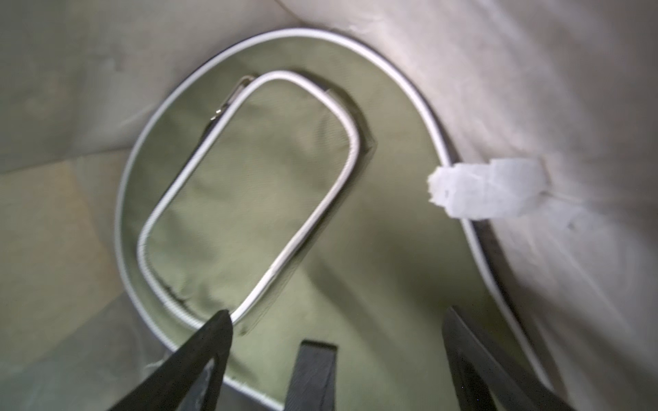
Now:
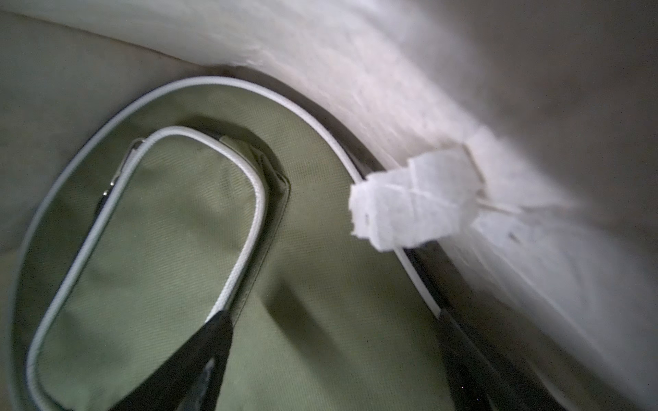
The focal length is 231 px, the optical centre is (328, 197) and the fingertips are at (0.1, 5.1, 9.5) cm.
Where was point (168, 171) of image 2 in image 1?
[272, 110]
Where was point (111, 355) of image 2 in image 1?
[204, 251]
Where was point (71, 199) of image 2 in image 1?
[177, 116]
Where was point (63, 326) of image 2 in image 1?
[167, 221]
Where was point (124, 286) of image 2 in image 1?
[221, 200]
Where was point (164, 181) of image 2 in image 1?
[267, 118]
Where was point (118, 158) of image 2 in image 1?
[225, 90]
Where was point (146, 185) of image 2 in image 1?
[250, 119]
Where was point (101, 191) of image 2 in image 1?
[209, 115]
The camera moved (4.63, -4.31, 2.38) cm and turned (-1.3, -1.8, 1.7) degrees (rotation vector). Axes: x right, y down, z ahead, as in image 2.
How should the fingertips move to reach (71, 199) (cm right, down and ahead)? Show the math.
In image 1: (177, 116)
Lens distortion: small
Corrected for the turn = (177, 116) rotated by (1.3, 1.8, -1.7) degrees = (184, 116)
Disparity in x = 184 - 71 = 113 px
Pixels from centre = 184 - 328 = -144 px
Depth = (focal length * move right - pixels from centre * move ahead) / disparity = (231 * 4.63 - (-144) * 2.38) / 113 = (1069.53 - (-342.72)) / 113 = 1412.25 / 113 = 12.5 cm
Right of the camera = (x - centre x) * depth / focal length = (71 - 328) * 12.5 / 231 = -13.9 cm
Down from the camera = (y - centre y) * depth / focal length = (199 - 197) * 12.5 / 231 = 0.1 cm
From the fingertips = (right, down, depth) - fingertips = (-13.9, 0.1, 12.5) - (0.1, 5.1, 9.5) = (-14.0, -5.0, 3.0) cm
Would the fingertips close on that exact spot? no
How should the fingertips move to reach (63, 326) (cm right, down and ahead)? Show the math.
In image 1: (167, 221)
Lens distortion: small
Corrected for the turn = (167, 221) rotated by (1.3, 1.8, -1.7) degrees = (179, 220)
Disparity in x = 179 - 63 = 116 px
Pixels from centre = 179 - 328 = -149 px
Depth = (focal length * move right - pixels from centre * move ahead) / disparity = (231 * 4.63 - (-149) * 2.38) / 116 = (1069.53 - (-354.62)) / 116 = 1424.15 / 116 = 12.3 cm
Right of the camera ≈ -14.1 cm
Down from the camera ≈ 6.5 cm
From the fingertips = (right, down, depth) - fingertips = (-14.1, 6.5, 12.3) - (0.1, 5.1, 9.5) = (-14.2, 1.4, 2.8) cm
Would the fingertips close on that exact spot? no
